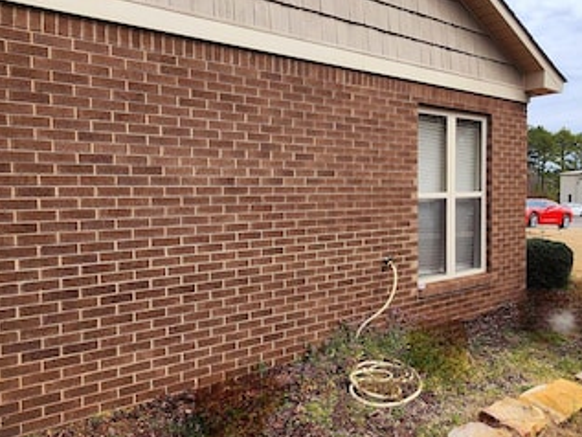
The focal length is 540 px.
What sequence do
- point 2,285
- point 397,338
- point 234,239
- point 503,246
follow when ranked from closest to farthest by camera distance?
point 2,285, point 234,239, point 397,338, point 503,246

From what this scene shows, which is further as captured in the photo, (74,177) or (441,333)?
(441,333)

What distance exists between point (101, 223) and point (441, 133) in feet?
11.7

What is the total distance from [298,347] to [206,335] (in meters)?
0.87

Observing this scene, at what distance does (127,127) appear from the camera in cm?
367

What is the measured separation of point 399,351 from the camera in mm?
4706

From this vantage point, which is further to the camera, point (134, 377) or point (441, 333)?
point (441, 333)

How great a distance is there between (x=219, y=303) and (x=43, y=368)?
117 centimetres

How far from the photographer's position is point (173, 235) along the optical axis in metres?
3.89

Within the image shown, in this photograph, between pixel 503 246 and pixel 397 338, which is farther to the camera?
pixel 503 246

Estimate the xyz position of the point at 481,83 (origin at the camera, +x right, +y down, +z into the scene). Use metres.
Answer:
(2.15, -1.52, 5.76)

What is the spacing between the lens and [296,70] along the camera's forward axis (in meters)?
4.47

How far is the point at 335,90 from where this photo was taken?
4702 mm

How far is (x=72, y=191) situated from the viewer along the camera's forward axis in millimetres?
3513

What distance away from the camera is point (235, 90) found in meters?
4.13

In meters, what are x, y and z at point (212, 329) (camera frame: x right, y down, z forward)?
(-0.56, 0.81, 4.08)

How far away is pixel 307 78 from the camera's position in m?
4.53

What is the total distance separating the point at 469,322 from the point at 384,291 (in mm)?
1281

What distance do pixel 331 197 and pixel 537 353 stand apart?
2.48 m

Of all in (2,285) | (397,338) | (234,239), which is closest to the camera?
(2,285)

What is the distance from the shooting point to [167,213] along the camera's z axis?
12.6 feet

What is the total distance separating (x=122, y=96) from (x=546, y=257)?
231 inches

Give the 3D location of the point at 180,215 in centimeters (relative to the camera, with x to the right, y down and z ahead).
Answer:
(-75, -2, 390)
